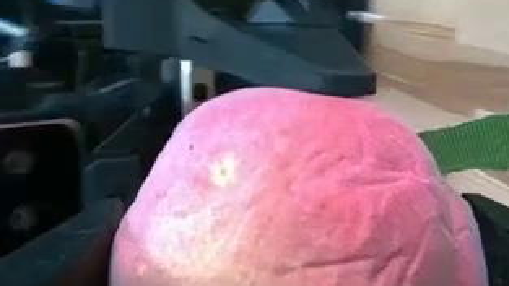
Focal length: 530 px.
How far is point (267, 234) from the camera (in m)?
0.08
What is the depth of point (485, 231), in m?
0.09
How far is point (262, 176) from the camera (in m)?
0.08
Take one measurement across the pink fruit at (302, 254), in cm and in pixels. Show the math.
Actual span ≈ 6.2 cm
Opposite edges: (113, 254), (482, 254)
Span in the image = 482 - 113 = 369 px
